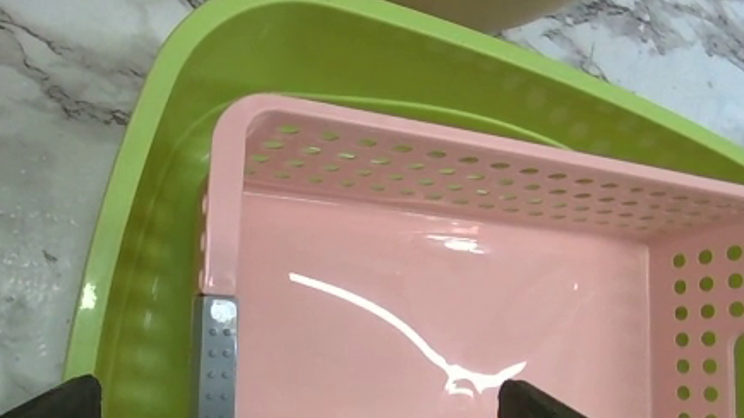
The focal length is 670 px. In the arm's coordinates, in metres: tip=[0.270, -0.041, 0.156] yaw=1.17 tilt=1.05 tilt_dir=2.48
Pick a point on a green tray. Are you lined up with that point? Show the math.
Green tray: pixel (312, 40)
Going straight down, the gripper lands at: (225, 393)
Offset right in the picture ≈ 0.035 m
Offset up in the picture ≈ 0.129 m
Picture right, in the arm's axes = (cos(yaw), sin(yaw)) = (cos(1.17), sin(1.17)) = (0.390, 0.921)
Picture up, in the arm's axes = (-sin(yaw), cos(yaw)) = (-0.921, 0.390)
Move = offset right × picture right + offset up × picture up = 0.035 × (0.390, 0.921) + 0.129 × (-0.921, 0.390) = (-0.105, 0.083) m
New position = tip + move = (0.270, -0.041) + (-0.105, 0.083) = (0.165, 0.042) m
Length of the move = √((-0.105)² + 0.083²) = 0.134 m
Lined up (within 0.02 m)? 0.134 ≥ 0.02, so no
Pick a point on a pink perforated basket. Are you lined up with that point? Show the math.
Pink perforated basket: pixel (400, 266)
Going straight down, the gripper lands at: (225, 393)
Offset right in the picture ≈ 0.110 m
Offset up in the picture ≈ 0.062 m
Picture right, in the arm's axes = (cos(yaw), sin(yaw)) = (cos(1.17), sin(1.17)) = (0.390, 0.921)
Picture up, in the arm's axes = (-sin(yaw), cos(yaw)) = (-0.921, 0.390)
Move = offset right × picture right + offset up × picture up = 0.110 × (0.390, 0.921) + 0.062 × (-0.921, 0.390) = (-0.014, 0.125) m
New position = tip + move = (0.270, -0.041) + (-0.014, 0.125) = (0.256, 0.084) m
Length of the move = √((-0.014)² + 0.125²) = 0.126 m
Lined up (within 0.02 m)? 0.126 ≥ 0.02, so no
